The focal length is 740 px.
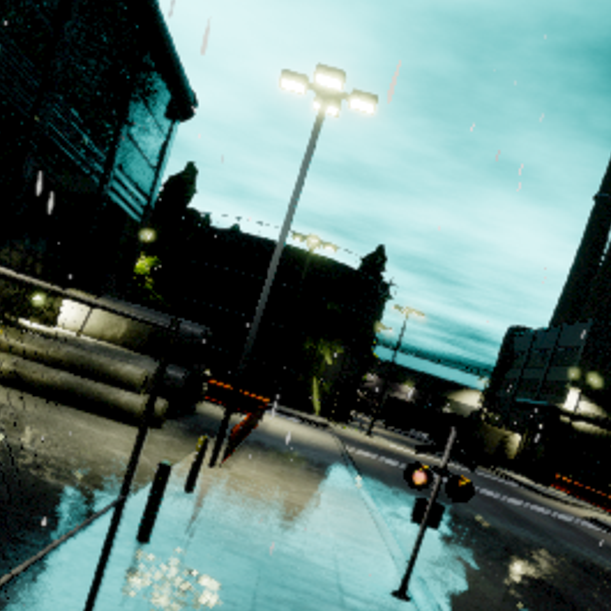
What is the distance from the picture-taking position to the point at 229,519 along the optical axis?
43.0ft

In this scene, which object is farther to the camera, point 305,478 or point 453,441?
point 305,478

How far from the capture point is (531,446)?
72276 mm

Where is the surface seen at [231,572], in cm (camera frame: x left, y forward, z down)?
(105, 994, 382)

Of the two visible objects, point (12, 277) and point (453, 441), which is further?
point (453, 441)

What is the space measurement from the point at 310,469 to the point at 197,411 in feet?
33.9

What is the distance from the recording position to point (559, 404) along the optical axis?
65.4m

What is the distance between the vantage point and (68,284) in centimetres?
3078

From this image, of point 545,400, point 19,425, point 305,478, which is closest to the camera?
point 19,425

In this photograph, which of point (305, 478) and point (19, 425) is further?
point (305, 478)

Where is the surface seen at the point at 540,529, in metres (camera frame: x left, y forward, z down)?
(-9.69, 30.69, 9.52)

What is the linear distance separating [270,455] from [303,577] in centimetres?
1370

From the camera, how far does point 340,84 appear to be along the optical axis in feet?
59.7

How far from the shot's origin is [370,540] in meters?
15.4

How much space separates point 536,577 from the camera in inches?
745

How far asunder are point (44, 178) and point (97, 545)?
19.2 metres

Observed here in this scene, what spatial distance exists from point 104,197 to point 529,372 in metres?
59.4

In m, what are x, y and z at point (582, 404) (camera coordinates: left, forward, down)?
(-23.95, 66.30, 9.25)

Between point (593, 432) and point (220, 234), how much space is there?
3672 centimetres

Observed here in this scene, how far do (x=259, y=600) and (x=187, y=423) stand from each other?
18767 mm

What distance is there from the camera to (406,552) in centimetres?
1645

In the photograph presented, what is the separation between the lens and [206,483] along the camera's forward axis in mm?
15959

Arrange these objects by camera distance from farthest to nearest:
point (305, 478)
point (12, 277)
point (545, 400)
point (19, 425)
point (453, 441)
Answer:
point (545, 400)
point (305, 478)
point (19, 425)
point (453, 441)
point (12, 277)
